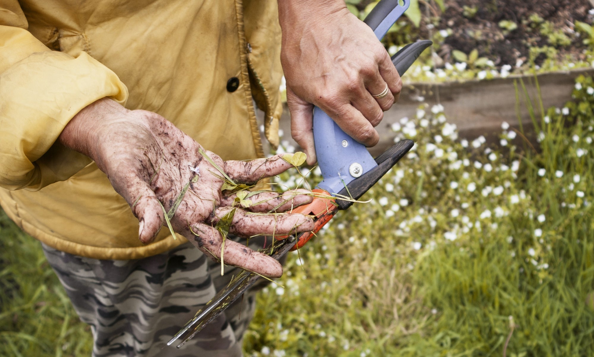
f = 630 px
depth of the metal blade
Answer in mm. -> 440
